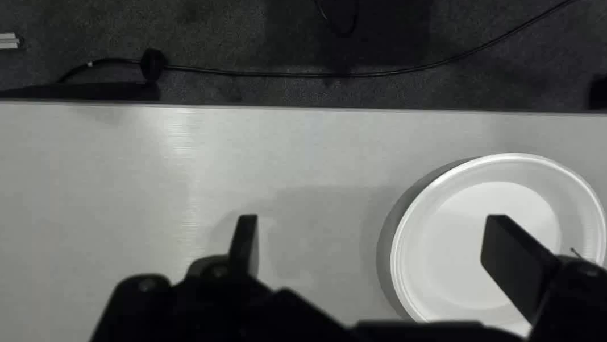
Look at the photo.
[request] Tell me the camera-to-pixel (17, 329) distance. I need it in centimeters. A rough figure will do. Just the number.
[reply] 48
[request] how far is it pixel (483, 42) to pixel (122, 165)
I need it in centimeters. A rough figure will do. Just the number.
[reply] 105
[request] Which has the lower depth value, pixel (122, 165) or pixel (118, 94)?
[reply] pixel (122, 165)
